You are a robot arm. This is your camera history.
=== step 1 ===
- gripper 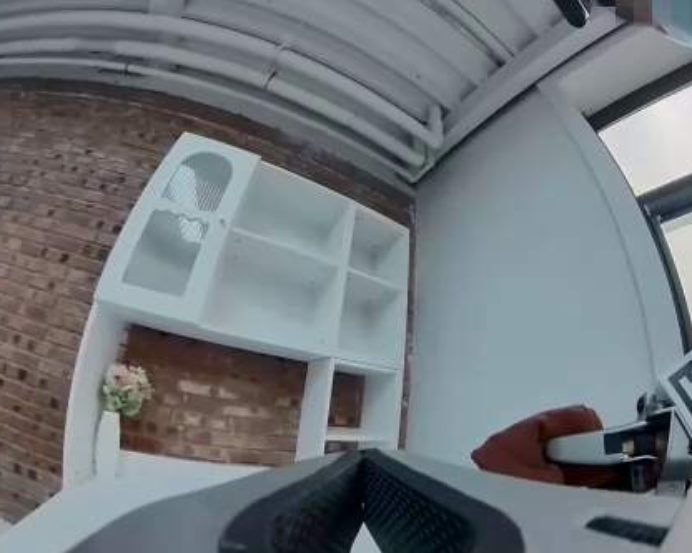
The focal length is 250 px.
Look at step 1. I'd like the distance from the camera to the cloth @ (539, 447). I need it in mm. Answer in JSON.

{"answer_mm": 167}

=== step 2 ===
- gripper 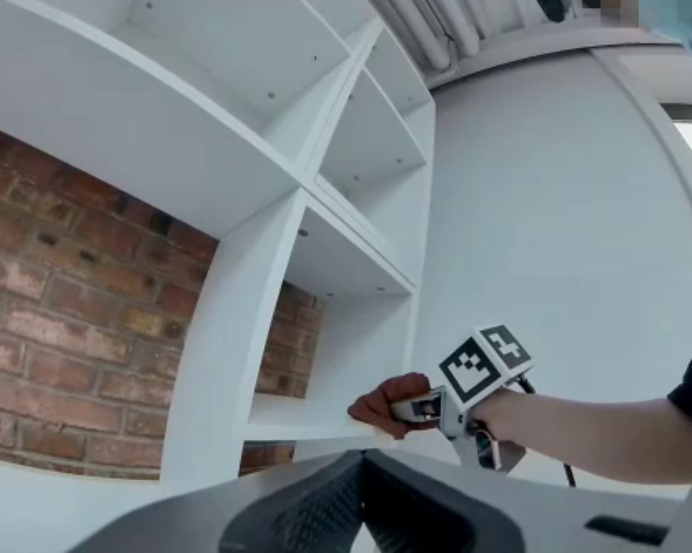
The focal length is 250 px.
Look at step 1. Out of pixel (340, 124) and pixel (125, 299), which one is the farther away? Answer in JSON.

{"answer": "pixel (340, 124)"}

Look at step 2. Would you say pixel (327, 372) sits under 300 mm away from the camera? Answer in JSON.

{"answer": false}

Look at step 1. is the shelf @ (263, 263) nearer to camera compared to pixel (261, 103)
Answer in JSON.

{"answer": true}

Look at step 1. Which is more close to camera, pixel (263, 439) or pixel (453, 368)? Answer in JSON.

{"answer": "pixel (263, 439)"}

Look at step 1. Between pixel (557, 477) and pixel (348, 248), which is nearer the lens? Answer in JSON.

{"answer": "pixel (557, 477)"}

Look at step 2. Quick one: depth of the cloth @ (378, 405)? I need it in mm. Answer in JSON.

{"answer_mm": 335}

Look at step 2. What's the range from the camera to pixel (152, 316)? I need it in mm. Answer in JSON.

{"answer_mm": 382}

